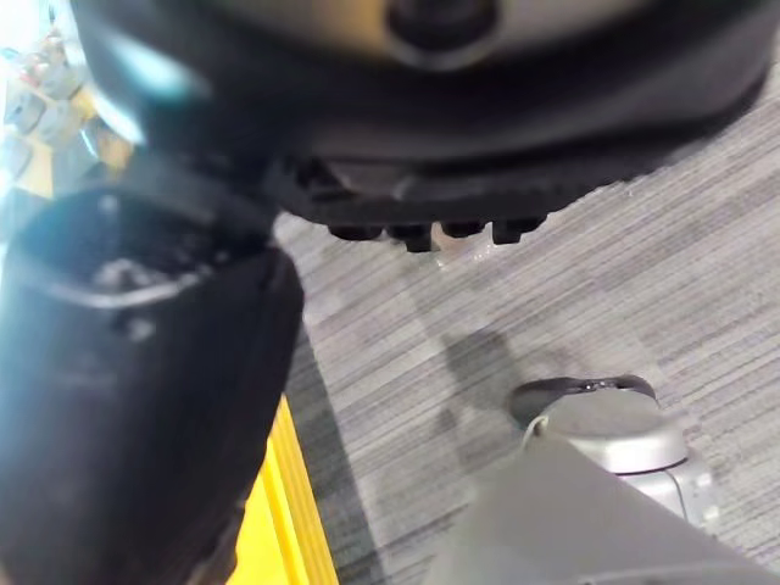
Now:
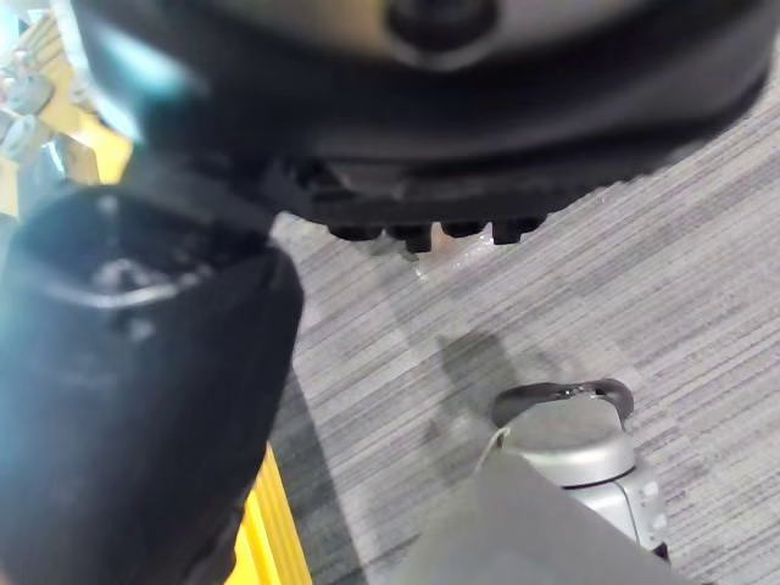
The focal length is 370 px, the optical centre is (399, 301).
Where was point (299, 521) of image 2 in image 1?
[317, 501]
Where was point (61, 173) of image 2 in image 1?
[94, 157]
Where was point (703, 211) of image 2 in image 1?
[734, 208]
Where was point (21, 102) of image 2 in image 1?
[54, 88]
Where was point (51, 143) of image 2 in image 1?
[83, 128]
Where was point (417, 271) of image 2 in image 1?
[438, 261]
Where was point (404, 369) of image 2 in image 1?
[422, 359]
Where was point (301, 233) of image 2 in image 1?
hidden
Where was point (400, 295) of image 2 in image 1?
[420, 285]
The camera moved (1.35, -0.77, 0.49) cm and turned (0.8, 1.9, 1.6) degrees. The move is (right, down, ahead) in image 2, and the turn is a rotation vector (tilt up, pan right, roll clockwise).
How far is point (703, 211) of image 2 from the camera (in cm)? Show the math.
Match in image 1: (734, 208)
Lens distortion: small
Corrected for the turn = (734, 208) rotated by (-0.8, -1.9, -1.6) degrees = (709, 207)
Parallax in x = 709 - 703 = 6 px, too small to triangulate
Depth by eye: about 52.7 cm
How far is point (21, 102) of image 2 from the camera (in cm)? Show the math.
Match in image 1: (54, 88)
Lens distortion: too large to triangulate
Depth by eye: about 64.0 cm
